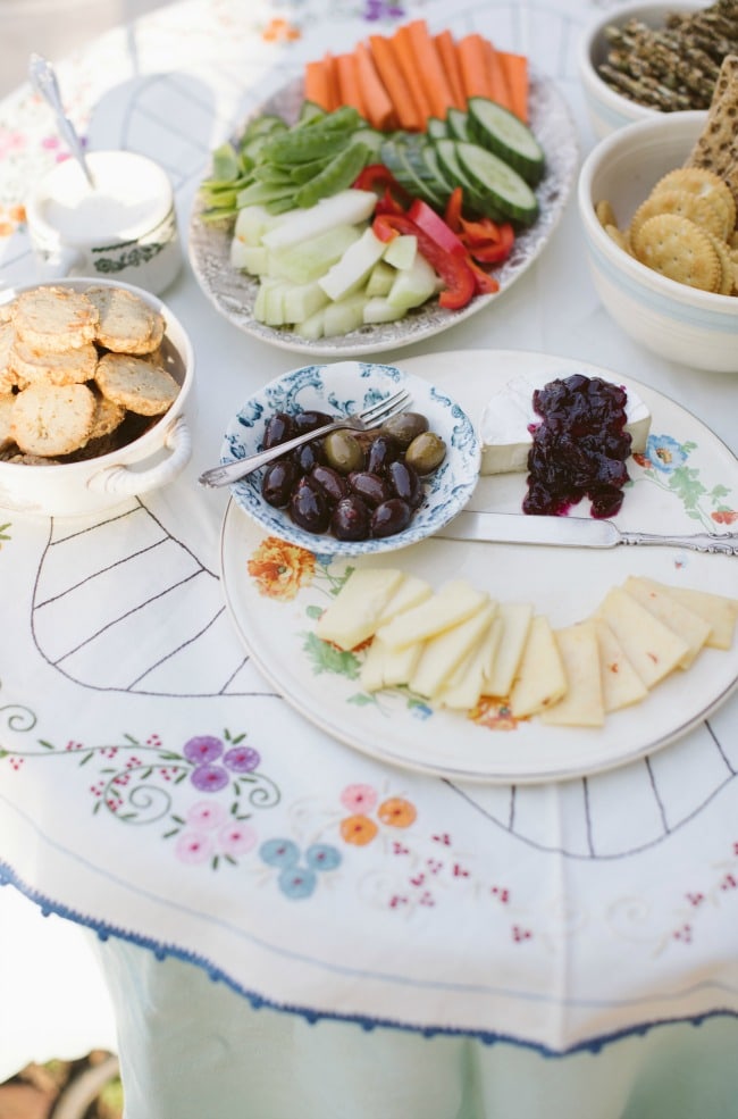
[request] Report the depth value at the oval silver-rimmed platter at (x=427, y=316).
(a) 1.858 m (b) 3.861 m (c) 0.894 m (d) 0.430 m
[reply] c
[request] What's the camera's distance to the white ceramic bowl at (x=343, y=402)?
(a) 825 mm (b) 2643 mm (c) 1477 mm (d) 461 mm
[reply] a
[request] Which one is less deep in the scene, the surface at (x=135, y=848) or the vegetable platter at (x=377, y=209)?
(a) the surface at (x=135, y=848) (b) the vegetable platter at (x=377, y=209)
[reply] a
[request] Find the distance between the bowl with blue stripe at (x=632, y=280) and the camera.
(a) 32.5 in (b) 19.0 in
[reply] a
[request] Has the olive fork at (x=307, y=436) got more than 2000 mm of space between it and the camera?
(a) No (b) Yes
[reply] a
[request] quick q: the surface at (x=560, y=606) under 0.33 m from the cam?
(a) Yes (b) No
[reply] b
